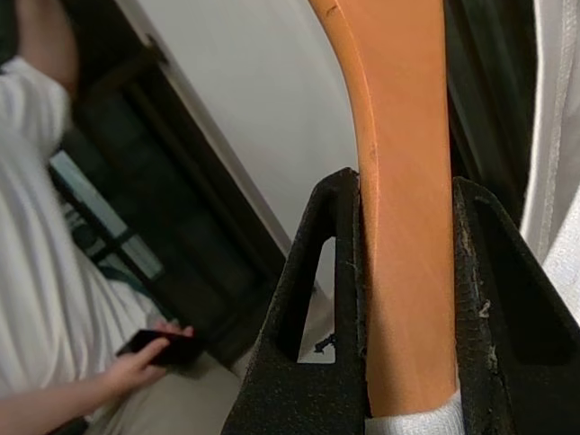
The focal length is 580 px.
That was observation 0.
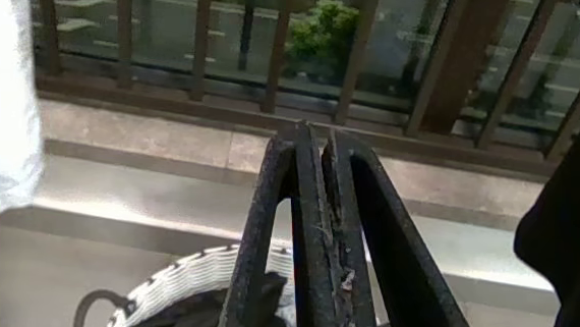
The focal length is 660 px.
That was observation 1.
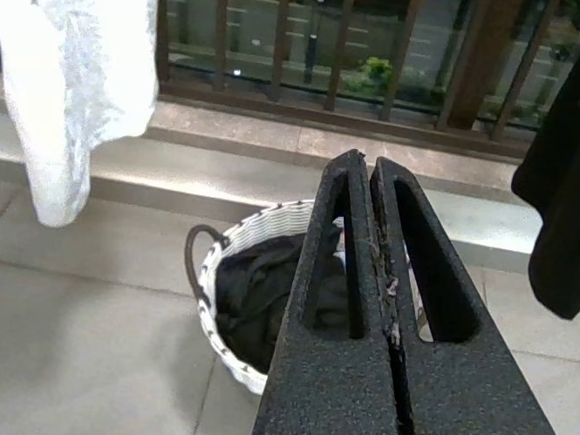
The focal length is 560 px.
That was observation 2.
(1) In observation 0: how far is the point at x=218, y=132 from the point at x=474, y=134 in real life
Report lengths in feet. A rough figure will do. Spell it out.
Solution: two feet
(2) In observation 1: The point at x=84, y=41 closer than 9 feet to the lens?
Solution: yes
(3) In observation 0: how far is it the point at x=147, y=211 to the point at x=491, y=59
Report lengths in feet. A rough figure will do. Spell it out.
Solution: three feet
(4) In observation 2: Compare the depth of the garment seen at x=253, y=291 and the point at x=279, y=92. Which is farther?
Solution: the point at x=279, y=92
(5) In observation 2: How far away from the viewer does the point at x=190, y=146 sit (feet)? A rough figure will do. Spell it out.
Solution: four feet
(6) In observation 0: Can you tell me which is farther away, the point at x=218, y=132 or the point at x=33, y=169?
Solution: the point at x=218, y=132
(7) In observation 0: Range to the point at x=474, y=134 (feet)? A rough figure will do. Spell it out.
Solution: four feet
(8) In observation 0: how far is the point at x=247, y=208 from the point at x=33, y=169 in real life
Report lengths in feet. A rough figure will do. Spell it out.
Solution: two feet
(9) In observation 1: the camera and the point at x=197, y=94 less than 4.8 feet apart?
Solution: yes
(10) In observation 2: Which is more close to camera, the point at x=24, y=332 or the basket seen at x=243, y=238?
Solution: the basket seen at x=243, y=238
